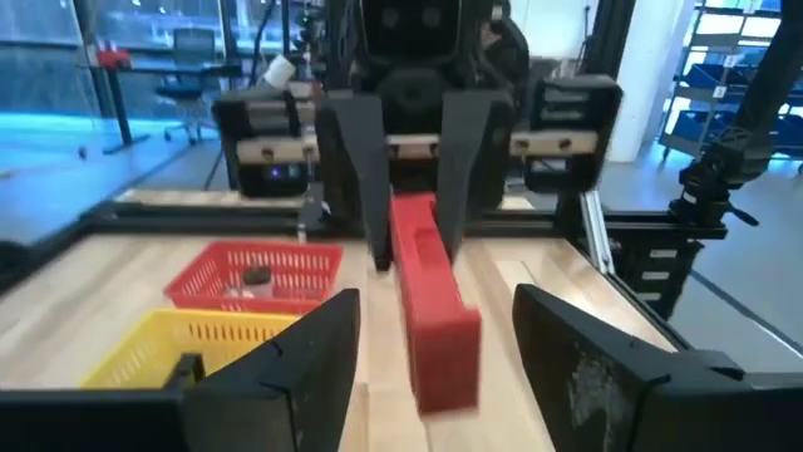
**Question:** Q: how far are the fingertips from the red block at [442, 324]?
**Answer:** 23 mm

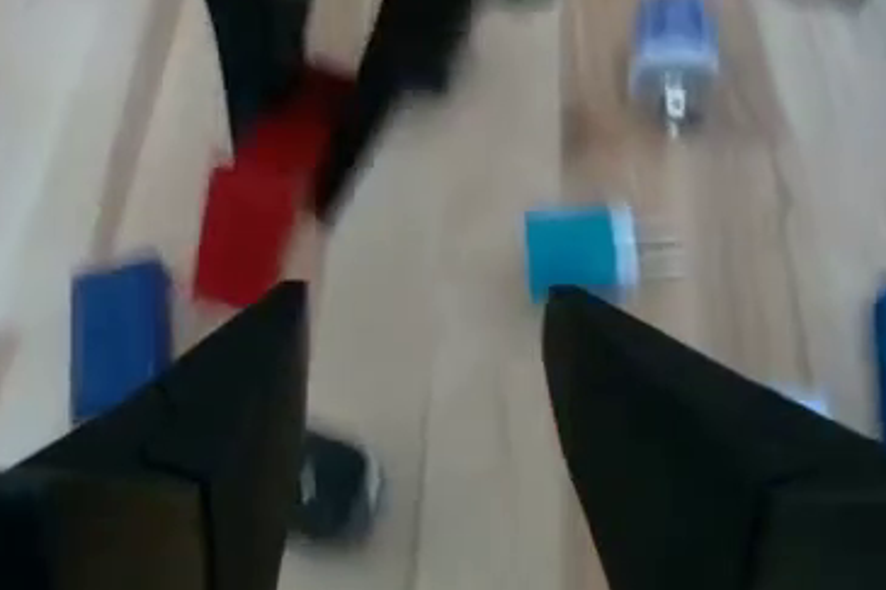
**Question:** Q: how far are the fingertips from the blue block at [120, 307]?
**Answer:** 208 mm

